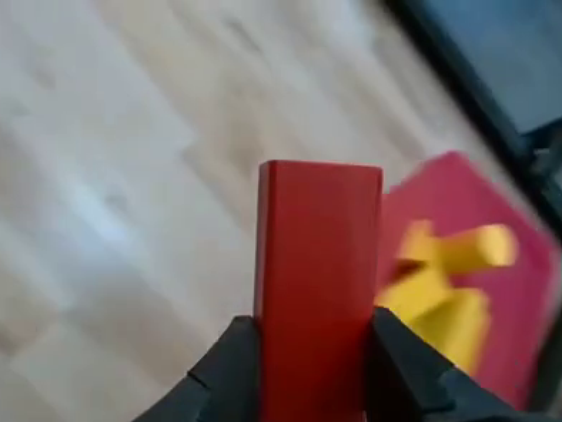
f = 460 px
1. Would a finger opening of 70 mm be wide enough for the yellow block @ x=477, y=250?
Yep.
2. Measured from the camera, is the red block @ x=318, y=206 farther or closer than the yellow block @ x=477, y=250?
Closer.
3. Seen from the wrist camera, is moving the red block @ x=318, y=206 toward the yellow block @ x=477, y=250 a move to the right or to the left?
Right.
